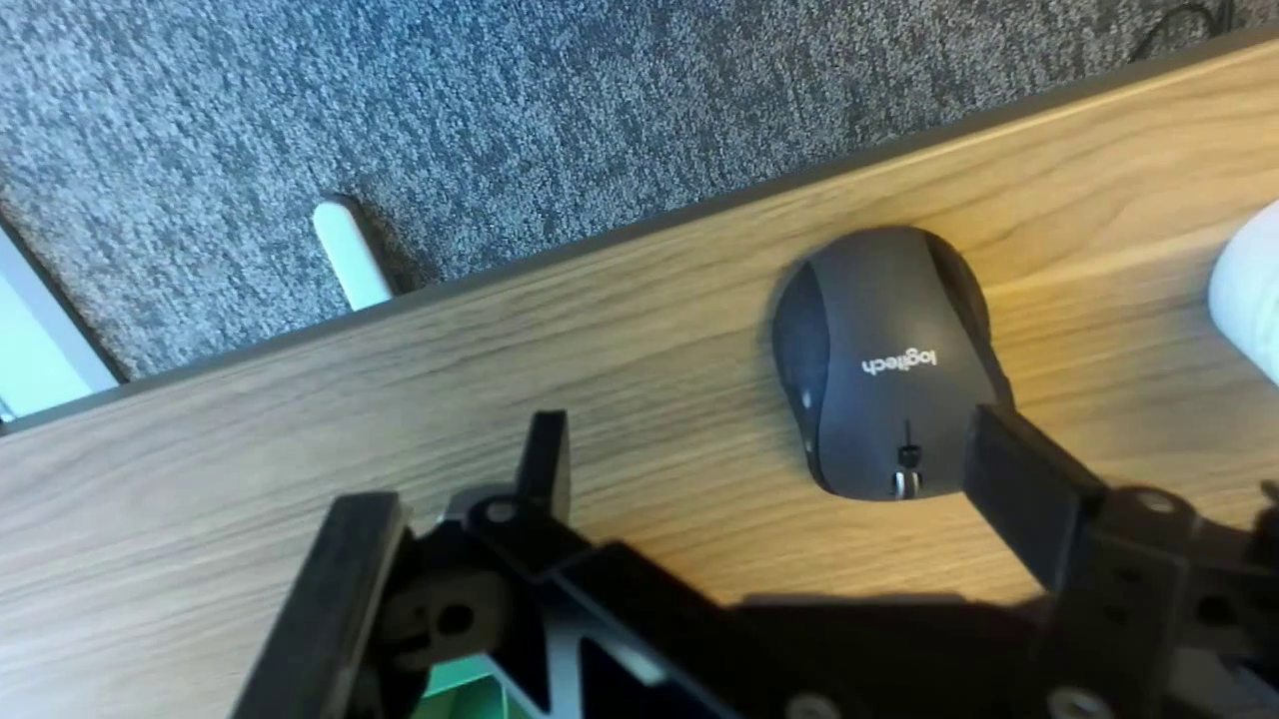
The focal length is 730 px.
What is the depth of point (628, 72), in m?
0.932
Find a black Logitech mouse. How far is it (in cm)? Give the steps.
Pixel: (885, 360)
Endpoints: (851, 233), (928, 495)
Span in pixels = sqrt((928 - 851)^2 + (495 - 233)^2) = 273 px
Actual span: about 8.3 cm
Distance = focal length * actual span / span in pixels = 730 * 8.3 / 273 = 22.2 cm
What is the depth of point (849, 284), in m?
0.216
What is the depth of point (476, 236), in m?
1.053
